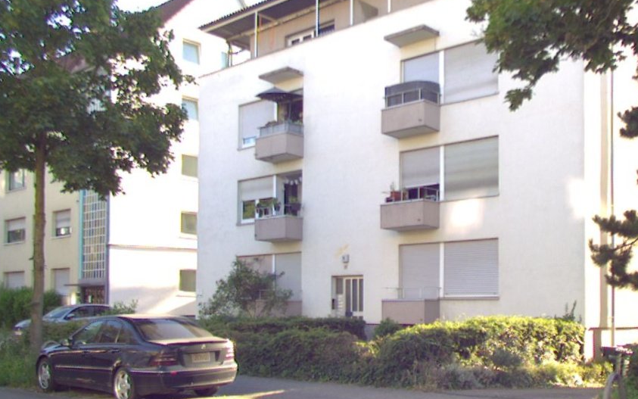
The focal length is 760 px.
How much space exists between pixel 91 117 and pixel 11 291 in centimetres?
2682

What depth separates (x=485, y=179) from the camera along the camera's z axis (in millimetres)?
21292

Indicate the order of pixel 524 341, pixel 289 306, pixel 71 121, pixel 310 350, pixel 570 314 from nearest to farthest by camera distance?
1. pixel 71 121
2. pixel 310 350
3. pixel 524 341
4. pixel 570 314
5. pixel 289 306

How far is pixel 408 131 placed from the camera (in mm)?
22872

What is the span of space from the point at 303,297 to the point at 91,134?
42.2ft

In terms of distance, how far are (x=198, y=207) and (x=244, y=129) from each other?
9.48m

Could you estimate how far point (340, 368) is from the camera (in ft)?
47.7

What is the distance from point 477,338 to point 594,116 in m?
7.81

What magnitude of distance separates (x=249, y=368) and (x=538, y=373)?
20.3ft

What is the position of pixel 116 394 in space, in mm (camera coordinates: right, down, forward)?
(-3206, 2996, 11916)

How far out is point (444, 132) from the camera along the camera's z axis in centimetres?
2235

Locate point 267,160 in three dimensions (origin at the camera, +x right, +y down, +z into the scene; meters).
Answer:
(-1.80, -1.32, 27.29)

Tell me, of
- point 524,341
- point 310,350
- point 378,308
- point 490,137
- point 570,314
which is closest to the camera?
point 310,350

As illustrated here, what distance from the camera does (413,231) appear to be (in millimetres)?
22793

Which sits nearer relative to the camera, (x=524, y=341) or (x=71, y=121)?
(x=71, y=121)

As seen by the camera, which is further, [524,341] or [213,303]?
[213,303]

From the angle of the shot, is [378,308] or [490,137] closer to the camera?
[490,137]

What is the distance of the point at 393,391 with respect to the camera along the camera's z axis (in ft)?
42.1

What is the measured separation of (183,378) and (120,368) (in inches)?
43.1

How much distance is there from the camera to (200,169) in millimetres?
30774

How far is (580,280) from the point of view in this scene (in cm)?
1880

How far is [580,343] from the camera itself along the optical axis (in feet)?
60.7

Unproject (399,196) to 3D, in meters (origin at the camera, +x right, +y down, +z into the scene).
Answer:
(2.47, -0.09, 22.86)
